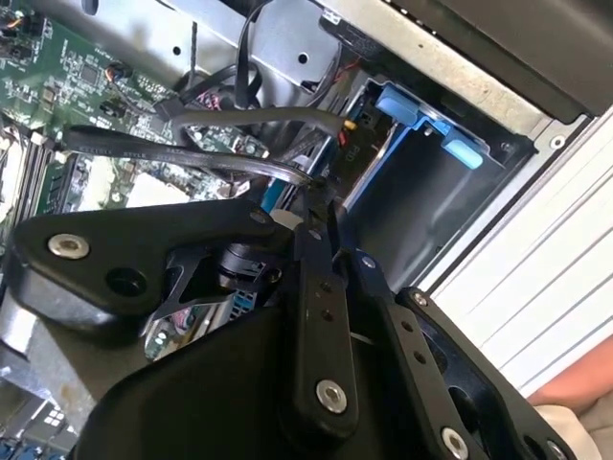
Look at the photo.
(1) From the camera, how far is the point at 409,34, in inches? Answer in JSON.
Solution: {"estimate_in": 4.9}
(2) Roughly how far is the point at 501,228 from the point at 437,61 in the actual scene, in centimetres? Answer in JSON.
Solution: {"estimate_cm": 25.0}
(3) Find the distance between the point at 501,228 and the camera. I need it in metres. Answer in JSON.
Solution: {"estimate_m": 0.334}
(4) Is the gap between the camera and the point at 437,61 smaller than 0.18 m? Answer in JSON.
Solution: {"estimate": true}
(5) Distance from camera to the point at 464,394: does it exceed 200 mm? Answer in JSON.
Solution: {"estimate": false}
